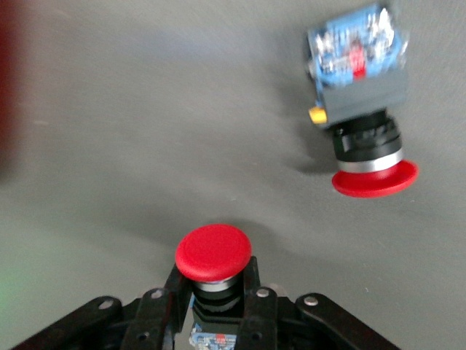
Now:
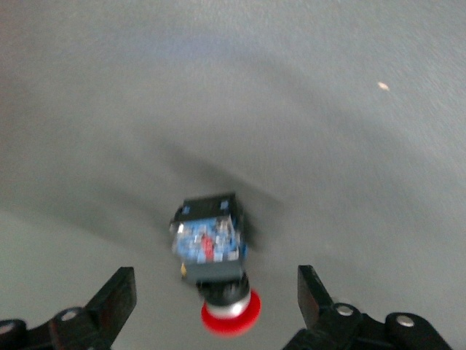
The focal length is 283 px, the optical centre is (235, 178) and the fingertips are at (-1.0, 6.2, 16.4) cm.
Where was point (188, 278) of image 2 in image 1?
[327, 121]
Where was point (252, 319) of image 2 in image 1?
[404, 180]
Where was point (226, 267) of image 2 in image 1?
[383, 89]
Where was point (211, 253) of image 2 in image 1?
[362, 68]
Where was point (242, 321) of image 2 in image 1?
[390, 182]
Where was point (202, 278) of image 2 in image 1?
[345, 115]
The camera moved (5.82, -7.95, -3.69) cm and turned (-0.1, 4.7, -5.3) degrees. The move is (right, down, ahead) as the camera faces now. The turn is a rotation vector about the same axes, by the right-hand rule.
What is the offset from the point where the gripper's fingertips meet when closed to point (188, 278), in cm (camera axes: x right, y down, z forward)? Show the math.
Match in image 1: (327, 121)
Lens distortion: small
Corrected for the turn = (327, 121) rotated by (0.1, -4.7, 5.3) degrees = (307, 129)
Shift in y = 129 − 278 = -149 px
Pixels from centre = 129 − 178 = -49 px
Depth = (focal length × move down − pixels from centre × move ahead) / shift = (283 × (-7.95) − (-49) × (-3.69)) / (-149) = (-2249.85 − 180.81) / (-149) = -2430.66 / (-149) = 16.3 cm
Right of the camera = (x − centre x) × depth / focal length = (188 − 235) × 16.3 / 283 = -2.7 cm
Down from the camera = (y − centre y) × depth / focal length = (278 − 178) × 16.3 / 283 = 5.8 cm
Offset = (right, down, depth) − fingertips = (-2.7, 5.8, 16.3) − (-1.0, 6.2, 16.4) = (-1.7, -0.4, -0.1) cm
If I closed now, would that point be between the fingertips? yes
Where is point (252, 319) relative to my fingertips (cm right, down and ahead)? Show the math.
Match in image 1: (404, 180)
Lens distortion: small
Corrected for the turn = (404, 180) rotated by (0.1, -4.7, 5.3) degrees = (373, 193)
Shift in y = 193 − 319 = -126 px
Pixels from centre = 193 − 178 = 15 px
Depth = (focal length × move down − pixels from centre × move ahead) / shift = (283 × (-7.95) − 15 × (-3.69)) / (-126) = (-2249.85 − (-55.35)) / (-126) = -2194.5 / (-126) = 17.4 cm
Right of the camera = (x − centre x) × depth / focal length = (252 − 235) × 17.4 / 283 = 1.0 cm
Down from the camera = (y − centre y) × depth / focal length = (319 − 178) × 17.4 / 283 = 8.7 cm
Offset = (right, down, depth) − fingertips = (1.0, 8.7, 17.4) − (-1.0, 6.2, 16.4) = (2.0, 2.5, 1.0) cm
If I closed now, would that point be between the fingertips? no
